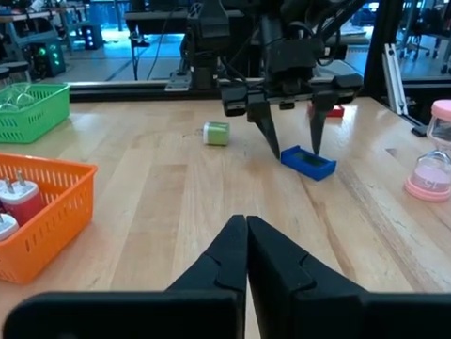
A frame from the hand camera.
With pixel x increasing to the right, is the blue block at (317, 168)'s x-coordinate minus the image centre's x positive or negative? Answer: Positive.
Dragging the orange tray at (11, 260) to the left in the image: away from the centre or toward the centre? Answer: Away from the centre.
